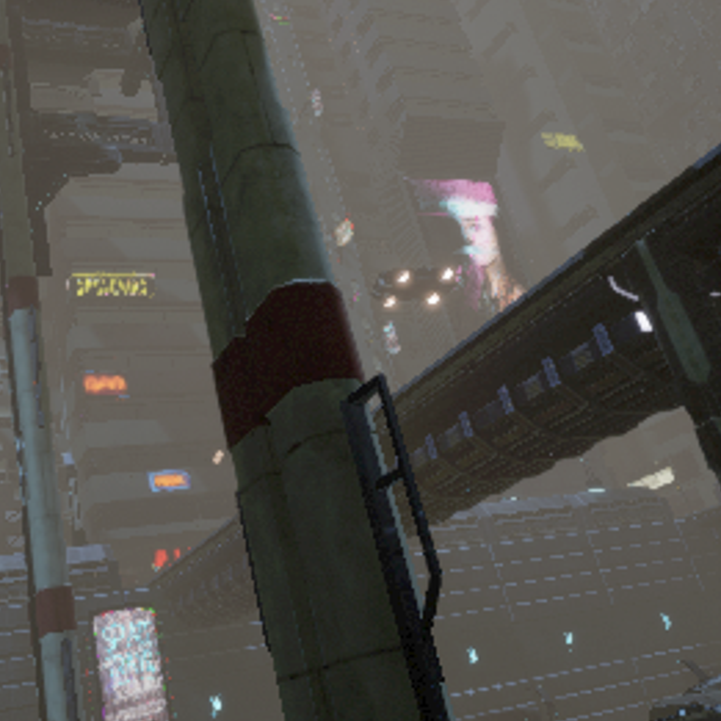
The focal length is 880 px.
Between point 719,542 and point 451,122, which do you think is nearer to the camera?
point 719,542

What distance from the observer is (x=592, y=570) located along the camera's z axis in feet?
154

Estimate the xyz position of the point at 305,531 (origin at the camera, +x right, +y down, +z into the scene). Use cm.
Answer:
(-60, 165, 879)

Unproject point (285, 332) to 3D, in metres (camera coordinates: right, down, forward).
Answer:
(-0.81, -0.30, 8.99)

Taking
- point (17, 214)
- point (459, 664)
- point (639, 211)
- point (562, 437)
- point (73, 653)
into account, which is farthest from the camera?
point (459, 664)

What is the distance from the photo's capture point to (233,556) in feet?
96.9

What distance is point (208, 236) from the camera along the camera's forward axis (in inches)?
421

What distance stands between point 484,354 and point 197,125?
929 cm

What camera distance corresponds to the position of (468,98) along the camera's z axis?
71.9m

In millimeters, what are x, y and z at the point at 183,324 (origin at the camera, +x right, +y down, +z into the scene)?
(-10919, -2272, 52435)

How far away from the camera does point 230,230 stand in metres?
10.1

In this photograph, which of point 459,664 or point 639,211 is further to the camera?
point 459,664

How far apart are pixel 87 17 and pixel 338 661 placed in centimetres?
3077

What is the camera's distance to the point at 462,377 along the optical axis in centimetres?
1980

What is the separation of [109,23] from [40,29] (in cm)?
289

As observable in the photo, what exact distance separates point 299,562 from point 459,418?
1005cm

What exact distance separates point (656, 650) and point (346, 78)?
49430 mm

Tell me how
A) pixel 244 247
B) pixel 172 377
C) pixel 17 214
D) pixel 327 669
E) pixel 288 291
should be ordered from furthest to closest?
pixel 172 377 > pixel 17 214 > pixel 244 247 > pixel 288 291 > pixel 327 669

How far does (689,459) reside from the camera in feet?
275

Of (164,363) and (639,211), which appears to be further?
(164,363)

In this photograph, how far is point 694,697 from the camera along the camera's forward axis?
45911 mm

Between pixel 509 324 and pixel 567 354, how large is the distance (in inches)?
52.8

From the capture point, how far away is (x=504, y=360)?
1761cm
